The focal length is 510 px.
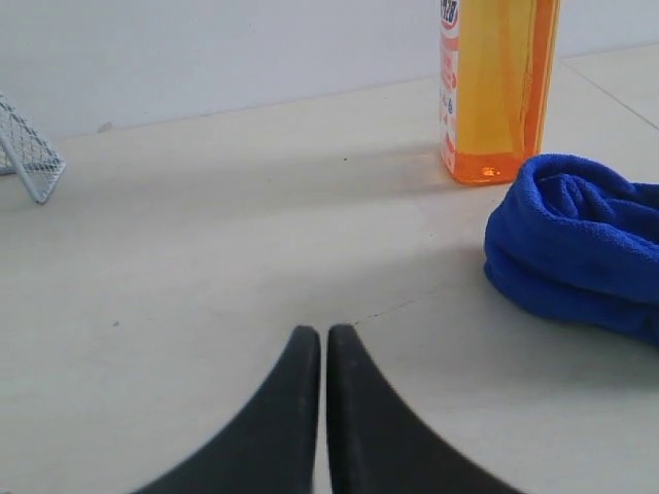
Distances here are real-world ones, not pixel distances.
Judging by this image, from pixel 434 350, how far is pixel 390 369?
31 millimetres

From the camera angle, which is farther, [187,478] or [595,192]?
[595,192]

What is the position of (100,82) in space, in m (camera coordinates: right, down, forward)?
(-0.277, -0.175, 0.624)

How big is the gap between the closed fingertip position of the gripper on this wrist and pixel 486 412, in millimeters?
197

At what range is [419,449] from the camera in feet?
0.23

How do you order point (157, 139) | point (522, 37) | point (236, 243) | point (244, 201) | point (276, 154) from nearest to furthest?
point (522, 37)
point (236, 243)
point (244, 201)
point (276, 154)
point (157, 139)

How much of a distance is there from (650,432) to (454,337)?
0.11m

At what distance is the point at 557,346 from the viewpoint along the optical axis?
311 mm

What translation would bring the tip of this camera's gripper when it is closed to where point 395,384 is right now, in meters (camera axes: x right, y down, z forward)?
(0.041, 0.062, 0.183)

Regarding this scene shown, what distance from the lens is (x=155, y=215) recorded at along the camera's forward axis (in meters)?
0.49

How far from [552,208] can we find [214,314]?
241 mm

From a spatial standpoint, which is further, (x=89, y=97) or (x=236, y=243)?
(x=89, y=97)

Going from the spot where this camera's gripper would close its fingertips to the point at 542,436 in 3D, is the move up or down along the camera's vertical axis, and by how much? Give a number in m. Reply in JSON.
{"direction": "down", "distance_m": 0.078}

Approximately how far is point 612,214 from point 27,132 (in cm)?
55.6

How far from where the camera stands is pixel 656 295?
0.27m

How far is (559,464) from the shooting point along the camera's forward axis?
254 millimetres

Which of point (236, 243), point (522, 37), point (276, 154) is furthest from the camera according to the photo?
point (276, 154)

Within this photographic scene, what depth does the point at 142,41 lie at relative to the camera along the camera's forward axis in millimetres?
600

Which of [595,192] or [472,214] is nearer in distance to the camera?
[595,192]

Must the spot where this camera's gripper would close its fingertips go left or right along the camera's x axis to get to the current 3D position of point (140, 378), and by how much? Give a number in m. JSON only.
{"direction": "left", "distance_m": 0.121}

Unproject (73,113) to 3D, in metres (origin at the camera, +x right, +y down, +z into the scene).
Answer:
(-0.320, -0.142, 0.644)

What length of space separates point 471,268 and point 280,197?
19.7cm

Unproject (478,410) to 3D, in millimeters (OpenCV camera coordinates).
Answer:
(83, 102, 283)

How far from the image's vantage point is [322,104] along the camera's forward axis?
0.65 metres

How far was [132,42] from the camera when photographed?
59.9 cm

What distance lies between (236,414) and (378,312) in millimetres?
114

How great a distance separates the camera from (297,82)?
2.140ft
